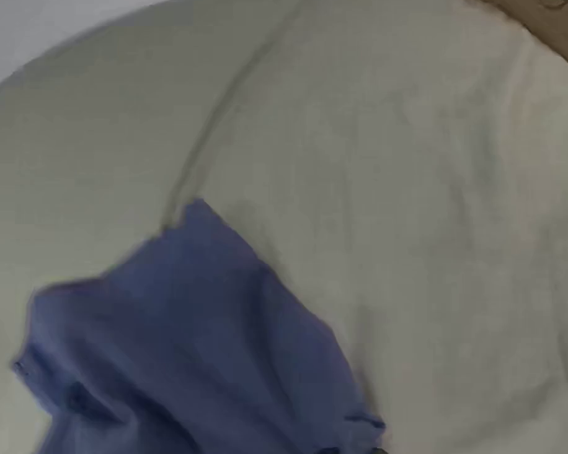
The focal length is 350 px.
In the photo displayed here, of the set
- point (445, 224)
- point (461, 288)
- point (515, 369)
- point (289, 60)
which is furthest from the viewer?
point (289, 60)

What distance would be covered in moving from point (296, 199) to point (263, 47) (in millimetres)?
243

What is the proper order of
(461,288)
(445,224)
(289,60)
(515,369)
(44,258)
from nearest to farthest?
(515,369) → (461,288) → (445,224) → (44,258) → (289,60)

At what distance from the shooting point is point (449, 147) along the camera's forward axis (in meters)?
0.21

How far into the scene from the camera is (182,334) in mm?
159

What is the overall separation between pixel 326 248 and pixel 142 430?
4.92 inches

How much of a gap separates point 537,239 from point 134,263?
0.22 meters

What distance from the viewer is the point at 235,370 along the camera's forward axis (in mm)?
145

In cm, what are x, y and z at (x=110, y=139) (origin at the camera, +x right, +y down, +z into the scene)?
(-15.4, -8.3, 29.1)

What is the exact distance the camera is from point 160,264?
18.1 centimetres

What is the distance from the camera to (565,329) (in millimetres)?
122

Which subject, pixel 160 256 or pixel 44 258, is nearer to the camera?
pixel 160 256

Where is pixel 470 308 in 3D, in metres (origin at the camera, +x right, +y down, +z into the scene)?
(0.083, 0.034, 0.139)

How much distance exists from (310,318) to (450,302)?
64mm

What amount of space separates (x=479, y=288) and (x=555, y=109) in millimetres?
215

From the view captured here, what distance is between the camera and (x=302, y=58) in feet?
1.05

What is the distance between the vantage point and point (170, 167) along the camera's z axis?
0.24 m

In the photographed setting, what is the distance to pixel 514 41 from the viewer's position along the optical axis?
341 millimetres

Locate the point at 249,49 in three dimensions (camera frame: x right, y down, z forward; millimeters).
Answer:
(-43, -194, 360)

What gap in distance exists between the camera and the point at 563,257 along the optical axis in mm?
146

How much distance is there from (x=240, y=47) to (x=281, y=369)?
1.149 ft

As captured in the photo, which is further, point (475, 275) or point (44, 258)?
point (44, 258)

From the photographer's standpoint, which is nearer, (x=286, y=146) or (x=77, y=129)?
(x=286, y=146)
